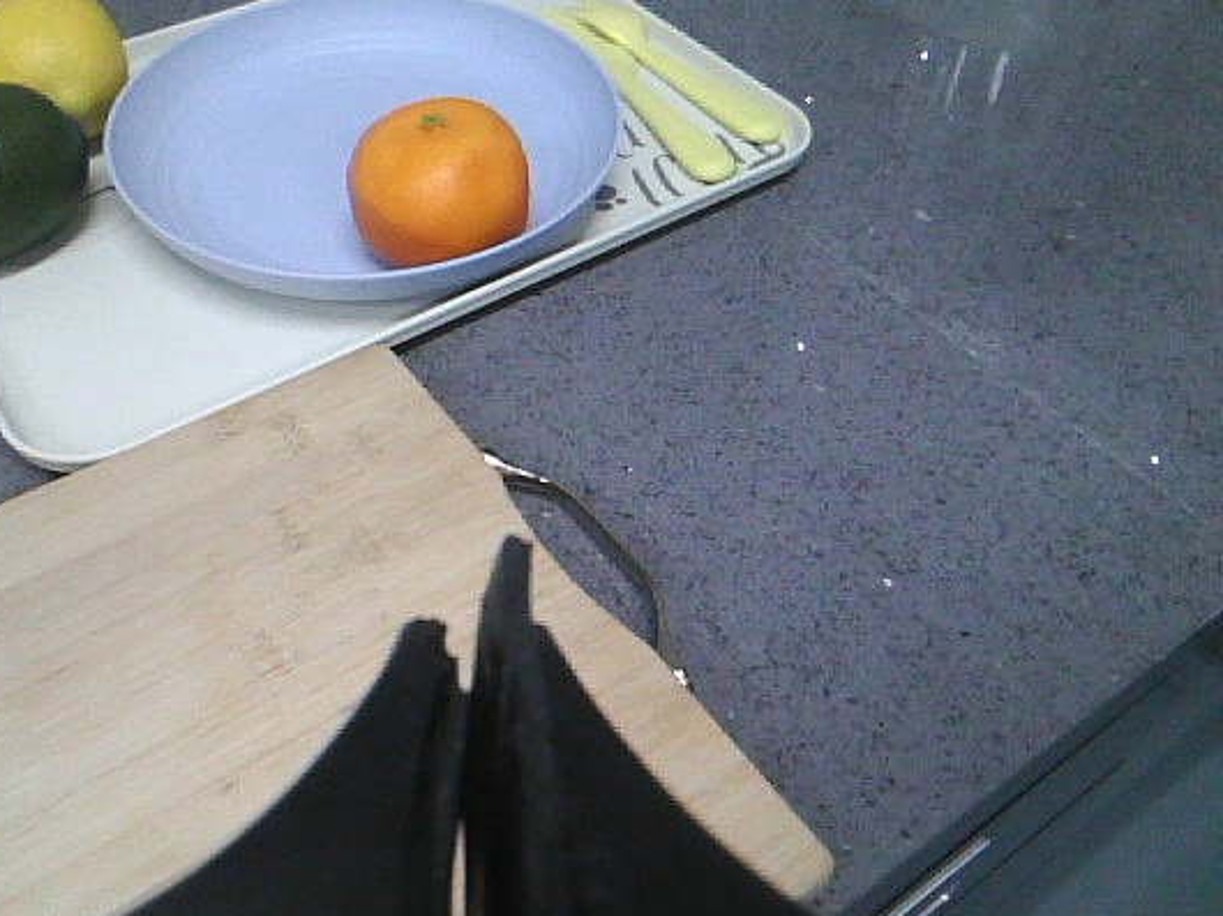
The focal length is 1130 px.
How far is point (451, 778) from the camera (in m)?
0.102
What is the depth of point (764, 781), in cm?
31.0
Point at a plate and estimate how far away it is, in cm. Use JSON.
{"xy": [231, 139], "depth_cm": 54.2}
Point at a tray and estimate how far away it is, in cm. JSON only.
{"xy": [98, 347], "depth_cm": 44.5}
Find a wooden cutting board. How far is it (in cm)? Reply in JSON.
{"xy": [14, 718], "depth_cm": 32.4}
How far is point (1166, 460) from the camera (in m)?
0.404
